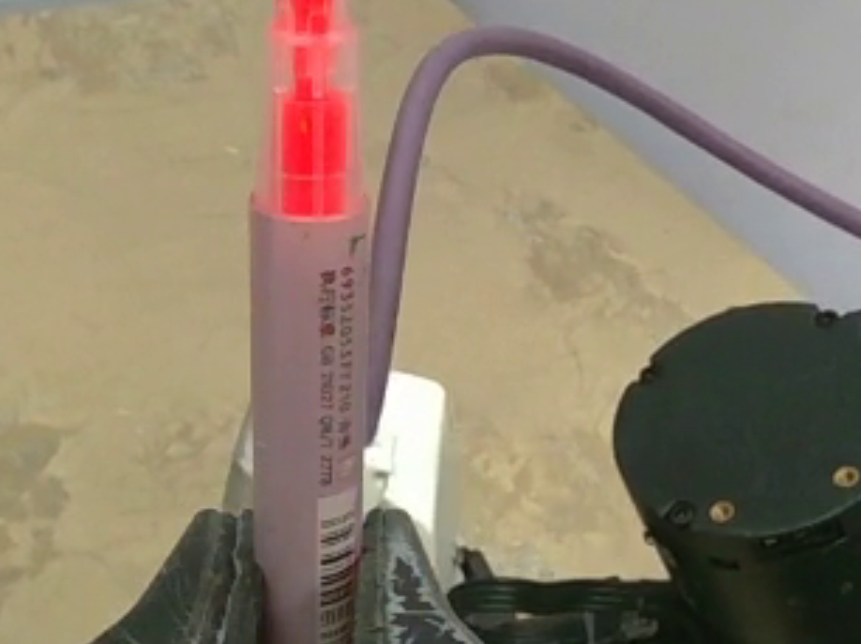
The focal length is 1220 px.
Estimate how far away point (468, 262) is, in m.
0.672
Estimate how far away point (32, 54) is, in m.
0.664
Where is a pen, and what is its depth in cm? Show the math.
Pixel: (308, 217)
Edges: (251, 381), (361, 381)
Size in pixels = 361 - 251 = 110 px
True size ≈ 1.0 cm
Depth = focal length × true size / size in pixels = 1220 × 1.0 / 110 = 11.1 cm
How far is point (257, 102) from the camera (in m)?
0.709
